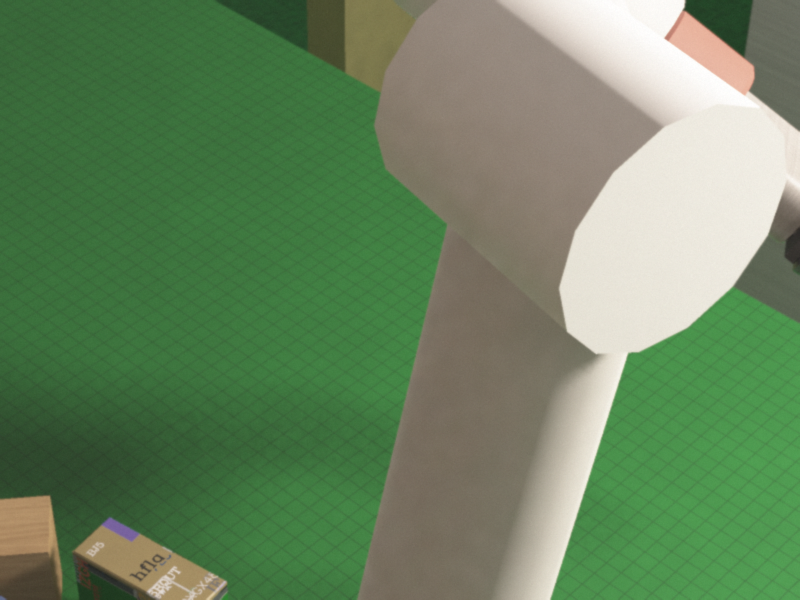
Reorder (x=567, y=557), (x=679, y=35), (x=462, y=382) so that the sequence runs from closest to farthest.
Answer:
(x=462, y=382) < (x=679, y=35) < (x=567, y=557)

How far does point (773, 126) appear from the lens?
63.8cm

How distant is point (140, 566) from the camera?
3.271 ft

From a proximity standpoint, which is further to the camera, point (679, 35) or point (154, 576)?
point (154, 576)

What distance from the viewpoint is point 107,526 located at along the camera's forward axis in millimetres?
1017

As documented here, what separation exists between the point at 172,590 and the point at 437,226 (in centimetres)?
41.3

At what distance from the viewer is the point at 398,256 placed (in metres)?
1.295

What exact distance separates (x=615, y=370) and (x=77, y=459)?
1.742 feet

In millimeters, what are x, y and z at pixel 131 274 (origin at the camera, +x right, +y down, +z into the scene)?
(-177, -17, 1278)

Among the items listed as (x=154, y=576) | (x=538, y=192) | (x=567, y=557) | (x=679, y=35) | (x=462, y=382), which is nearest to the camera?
(x=538, y=192)

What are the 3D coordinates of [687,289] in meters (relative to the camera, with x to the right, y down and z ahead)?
(0.098, -0.004, 0.663)

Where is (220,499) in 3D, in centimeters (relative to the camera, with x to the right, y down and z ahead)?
(-10.4, 11.6, 112.7)

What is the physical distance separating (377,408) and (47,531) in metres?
0.244

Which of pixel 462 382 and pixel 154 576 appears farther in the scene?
pixel 154 576

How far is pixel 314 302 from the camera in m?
1.259

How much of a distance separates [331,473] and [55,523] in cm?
16.2

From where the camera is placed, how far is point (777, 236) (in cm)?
90.9

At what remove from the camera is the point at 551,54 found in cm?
63.6

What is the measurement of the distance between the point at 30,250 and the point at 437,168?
68.8 cm

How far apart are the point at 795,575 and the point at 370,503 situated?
0.803 ft

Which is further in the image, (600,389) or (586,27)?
(600,389)

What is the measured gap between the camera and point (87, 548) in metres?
1.006

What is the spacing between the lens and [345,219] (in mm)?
1324
